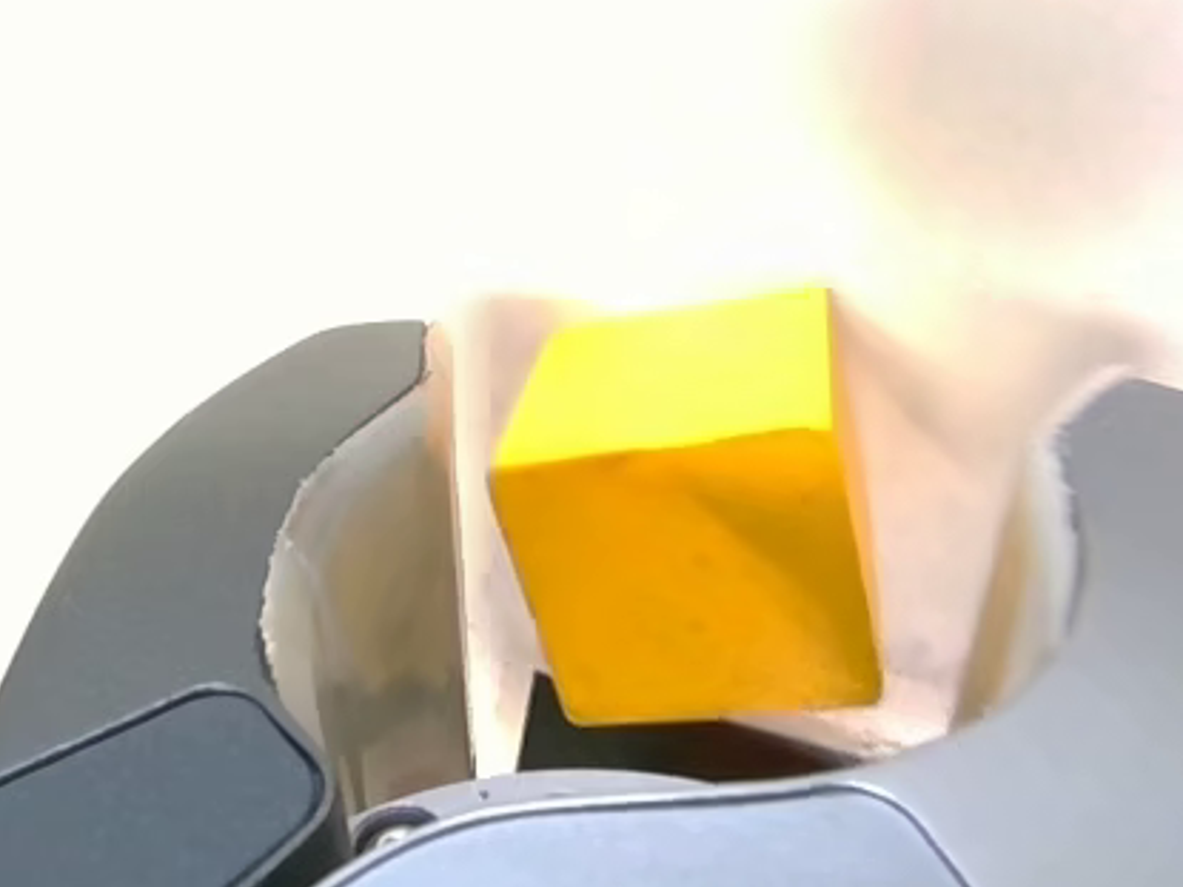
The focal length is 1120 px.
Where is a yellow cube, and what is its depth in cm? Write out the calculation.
Pixel: (694, 500)
Edges: (506, 541), (856, 494)
Size in the image = sqrt((856 - 506)^2 + (541 - 494)^2) = 353 px
Actual size ≈ 3.8 cm
Distance from the camera = focal length * actual size / size in the image = 1120 * 3.8 / 353 = 12.1 cm
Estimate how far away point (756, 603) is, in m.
0.124
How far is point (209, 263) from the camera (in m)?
0.176
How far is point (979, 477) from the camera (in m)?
0.158
